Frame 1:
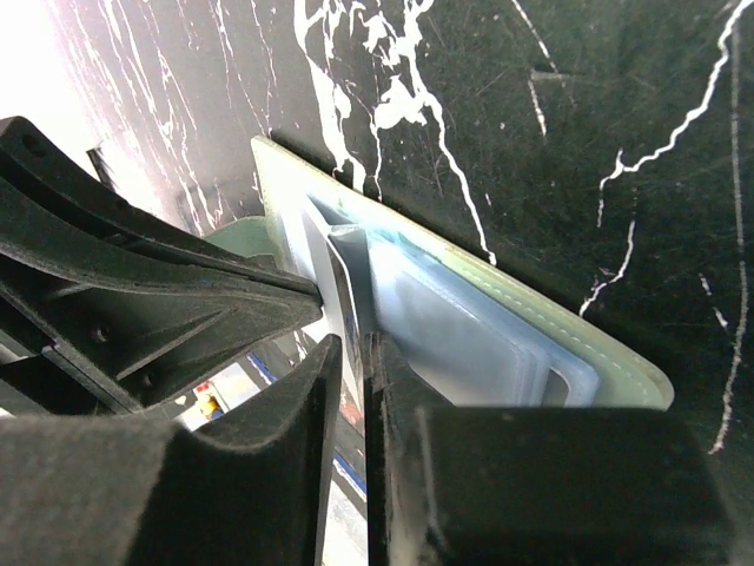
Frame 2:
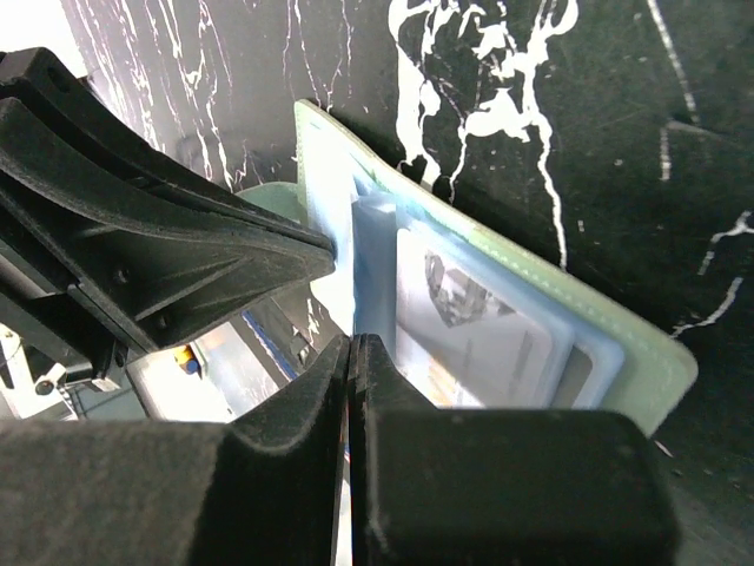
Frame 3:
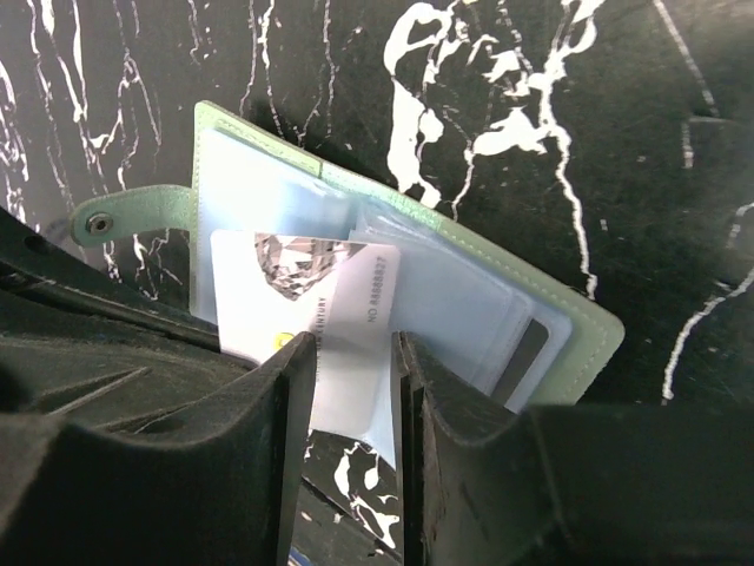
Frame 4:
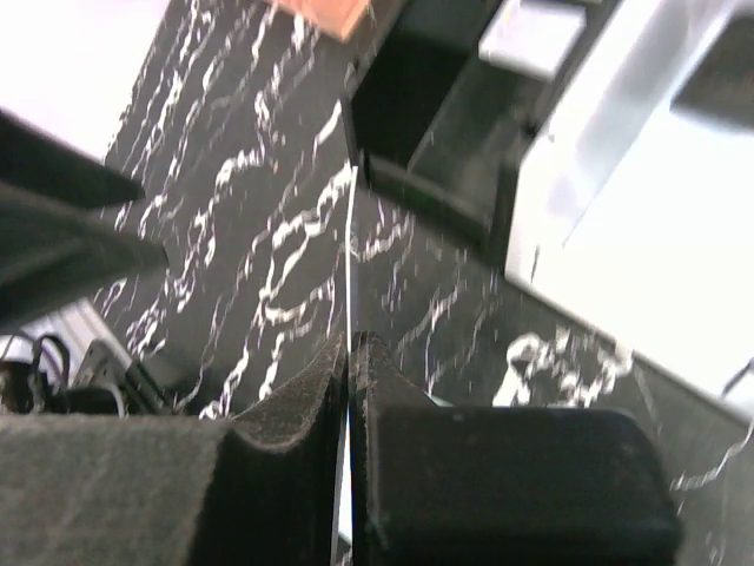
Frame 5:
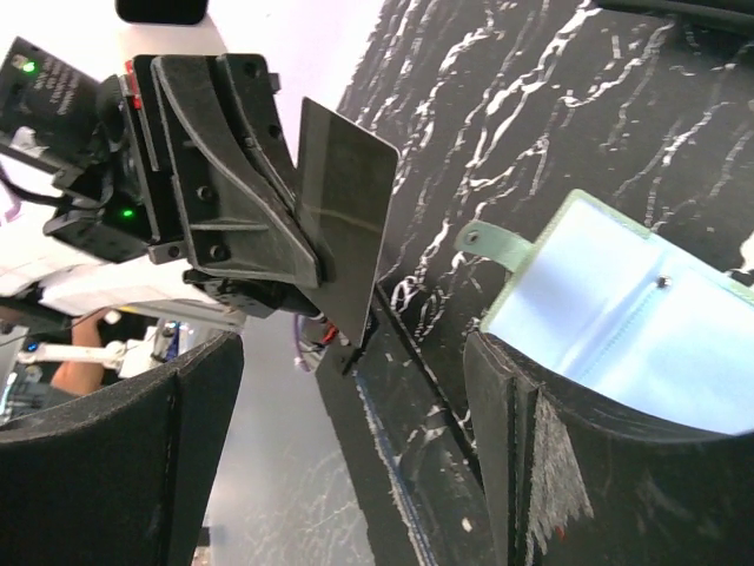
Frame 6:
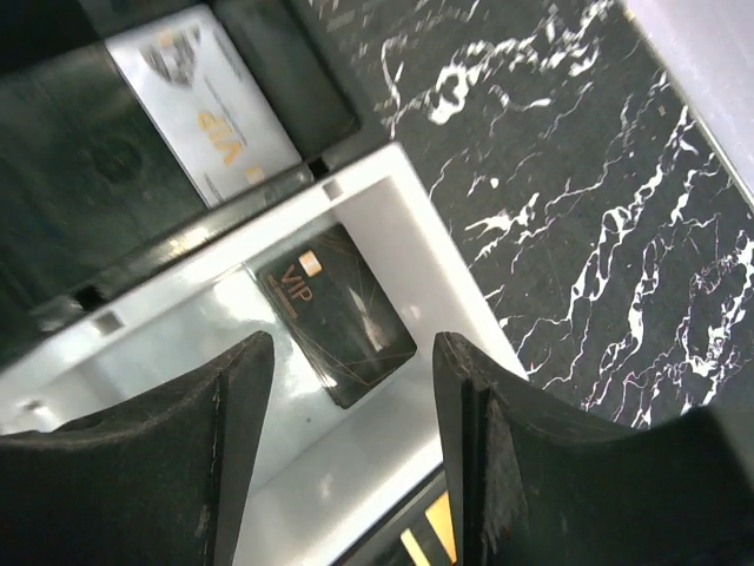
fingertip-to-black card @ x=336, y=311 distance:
10.4 centimeters
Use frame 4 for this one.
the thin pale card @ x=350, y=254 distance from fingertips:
19.0 centimeters
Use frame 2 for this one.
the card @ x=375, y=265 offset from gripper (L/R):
Right 0.8 centimeters
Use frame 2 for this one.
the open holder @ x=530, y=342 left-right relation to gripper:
Right
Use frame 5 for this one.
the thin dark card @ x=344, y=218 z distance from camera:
16.9 centimeters
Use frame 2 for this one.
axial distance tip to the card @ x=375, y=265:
1.9 centimeters
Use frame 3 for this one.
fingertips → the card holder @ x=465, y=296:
4.0 centimeters
